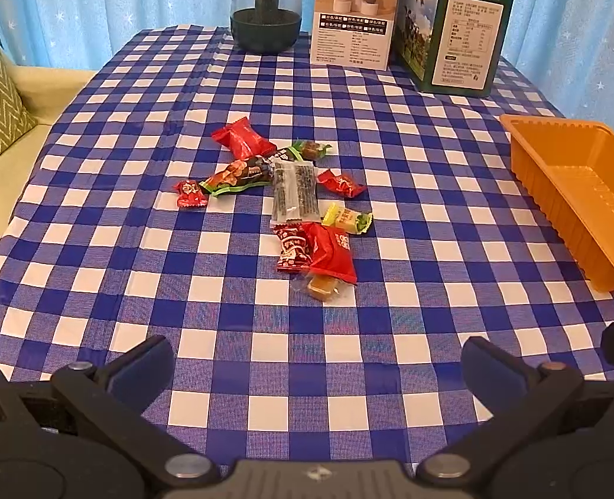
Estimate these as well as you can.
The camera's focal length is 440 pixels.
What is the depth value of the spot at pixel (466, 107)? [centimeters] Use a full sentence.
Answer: Looking through the camera, the spot at pixel (466, 107) is about 63.3 centimeters away.
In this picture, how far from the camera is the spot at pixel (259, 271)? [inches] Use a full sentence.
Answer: From where the picture was taken, the spot at pixel (259, 271) is about 15.2 inches away.
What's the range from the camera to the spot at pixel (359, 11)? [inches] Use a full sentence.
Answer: The spot at pixel (359, 11) has a depth from the camera of 24.9 inches.
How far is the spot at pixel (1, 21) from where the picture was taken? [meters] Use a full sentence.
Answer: The z-distance from the camera to the spot at pixel (1, 21) is 1.048 meters.
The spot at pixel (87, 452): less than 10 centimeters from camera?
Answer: Yes.
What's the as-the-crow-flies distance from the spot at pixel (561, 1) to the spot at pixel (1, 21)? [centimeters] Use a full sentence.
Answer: The spot at pixel (561, 1) and the spot at pixel (1, 21) sit about 163.2 centimeters from each other.
